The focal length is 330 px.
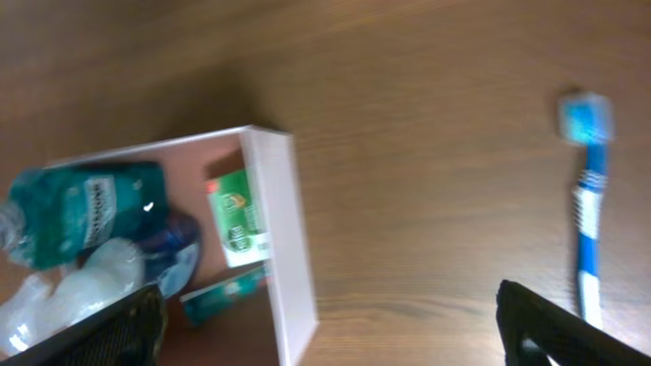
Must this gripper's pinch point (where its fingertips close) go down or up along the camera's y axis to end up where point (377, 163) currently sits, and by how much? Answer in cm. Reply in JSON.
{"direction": "up", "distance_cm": 5.2}

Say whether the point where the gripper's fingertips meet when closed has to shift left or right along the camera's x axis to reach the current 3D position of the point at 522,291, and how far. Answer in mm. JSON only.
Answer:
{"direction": "right", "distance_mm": 52}

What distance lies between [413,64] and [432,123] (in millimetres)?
56

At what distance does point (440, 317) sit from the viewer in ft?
1.00

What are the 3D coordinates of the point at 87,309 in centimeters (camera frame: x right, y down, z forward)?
(-16.7, 9.1, 23.2)

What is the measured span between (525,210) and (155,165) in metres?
0.36

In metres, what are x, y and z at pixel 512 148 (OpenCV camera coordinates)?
(0.162, -0.028, 0.281)

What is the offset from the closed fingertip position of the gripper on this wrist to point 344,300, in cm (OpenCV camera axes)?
(2.2, 8.1, 22.8)

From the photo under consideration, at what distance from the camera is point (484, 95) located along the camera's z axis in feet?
0.93

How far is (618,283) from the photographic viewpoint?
0.884 ft

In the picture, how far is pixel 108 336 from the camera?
0.235 feet

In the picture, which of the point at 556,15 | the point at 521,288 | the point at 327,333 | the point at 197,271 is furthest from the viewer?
the point at 197,271

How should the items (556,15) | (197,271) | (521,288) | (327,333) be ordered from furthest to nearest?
(197,271) → (327,333) → (556,15) → (521,288)

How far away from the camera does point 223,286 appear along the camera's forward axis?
0.33 meters

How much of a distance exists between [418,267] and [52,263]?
11.76 inches

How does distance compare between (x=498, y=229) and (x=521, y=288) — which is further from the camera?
(x=498, y=229)

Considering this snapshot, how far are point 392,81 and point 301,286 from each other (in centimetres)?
20.3

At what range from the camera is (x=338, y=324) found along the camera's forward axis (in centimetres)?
32.6

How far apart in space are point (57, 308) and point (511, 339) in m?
0.27

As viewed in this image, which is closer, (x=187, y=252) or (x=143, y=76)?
(x=187, y=252)

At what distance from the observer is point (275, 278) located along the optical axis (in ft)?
0.79

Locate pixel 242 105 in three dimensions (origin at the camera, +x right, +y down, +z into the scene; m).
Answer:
(-0.081, -0.077, 0.332)

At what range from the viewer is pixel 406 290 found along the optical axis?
1.013 ft

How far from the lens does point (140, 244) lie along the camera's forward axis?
0.27 meters

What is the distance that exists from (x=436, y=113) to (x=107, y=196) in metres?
0.29

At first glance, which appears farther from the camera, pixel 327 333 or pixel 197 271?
pixel 197 271

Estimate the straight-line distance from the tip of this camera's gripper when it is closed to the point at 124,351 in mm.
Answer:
51
